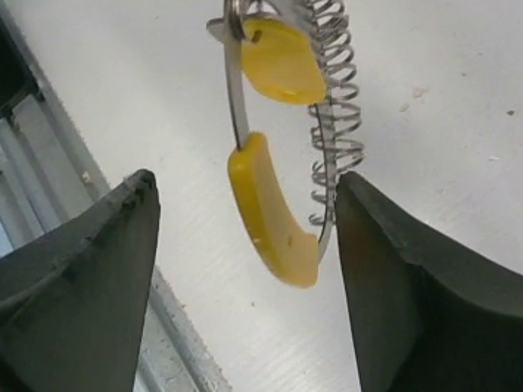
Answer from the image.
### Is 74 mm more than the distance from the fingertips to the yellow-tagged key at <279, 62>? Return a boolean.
true

